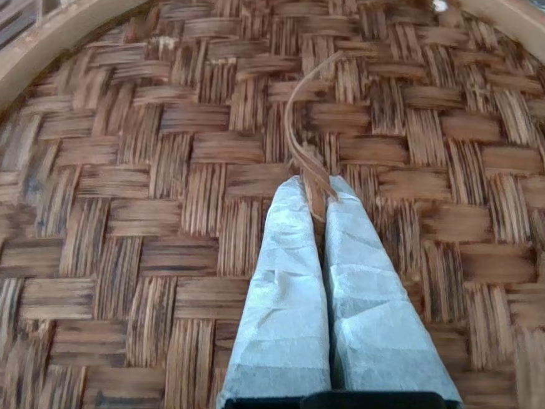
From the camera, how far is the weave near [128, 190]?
15.3 cm
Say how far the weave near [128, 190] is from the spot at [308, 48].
9.6 cm
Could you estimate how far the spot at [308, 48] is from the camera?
17.3 cm
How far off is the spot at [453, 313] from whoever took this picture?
12.7 cm
